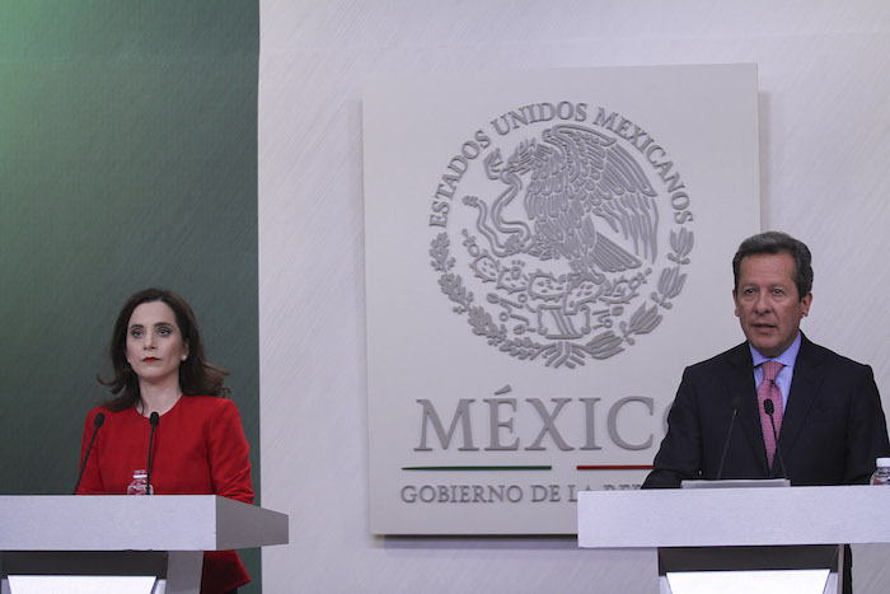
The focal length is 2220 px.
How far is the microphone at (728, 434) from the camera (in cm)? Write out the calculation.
Opposite edges: (737, 400), (719, 479)
Real size across the line of sight ≈ 19.5 cm
Size in the image = √((737 − 719)² + (479 − 400)²) = 81 px
Depth = focal length × real size ÷ size in the image = 2220 × 19.5 ÷ 81 = 534.4 cm
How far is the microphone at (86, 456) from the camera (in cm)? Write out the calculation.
Opposite edges: (102, 412), (72, 493)
Real size across the line of sight ≈ 23.1 cm
Size in the image = √((102 − 72)² + (493 − 412)²) = 86 px
Depth = focal length × real size ÷ size in the image = 2220 × 23.1 ÷ 86 = 596.3 cm
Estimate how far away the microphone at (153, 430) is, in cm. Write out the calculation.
Opposite edges: (154, 411), (150, 494)
Real size across the line of sight ≈ 21.9 cm
Size in the image = √((154 − 150)² + (494 − 411)²) = 83 px
Depth = focal length × real size ÷ size in the image = 2220 × 21.9 ÷ 83 = 585.8 cm
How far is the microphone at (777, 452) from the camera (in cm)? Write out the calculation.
Opposite edges: (766, 399), (781, 478)
Real size across the line of sight ≈ 19.5 cm
Size in the image = √((781 − 766)² + (478 − 399)²) = 80 px
Depth = focal length × real size ÷ size in the image = 2220 × 19.5 ÷ 80 = 541.1 cm
